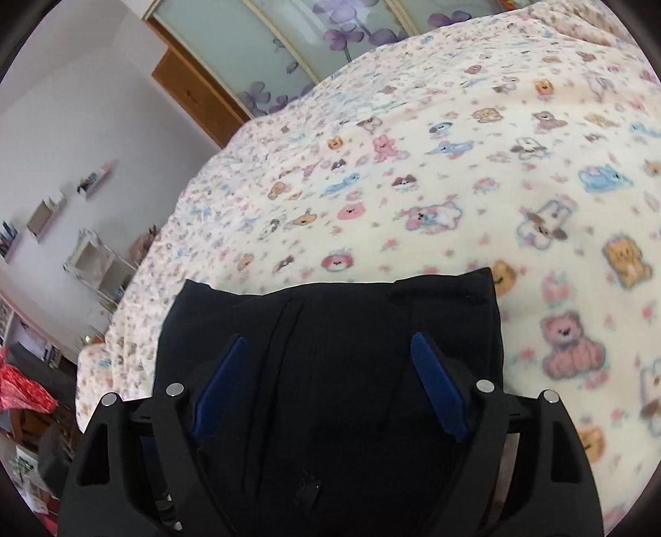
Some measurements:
depth to point (270,110)	1942 millimetres.
measured depth of point (422,329)	127 millimetres.
depth offset point (316,93) relative to point (441,220)	654 millimetres.
point (377,340) → point (143,268) length	840 millimetres.
point (377,340) distance from lens	137 millimetres.
estimated depth of point (143,268)	676 millimetres.
point (291,223) camera range	289 millimetres.
point-to-point distance point (270,110)–point (316,93)	1435 millimetres.
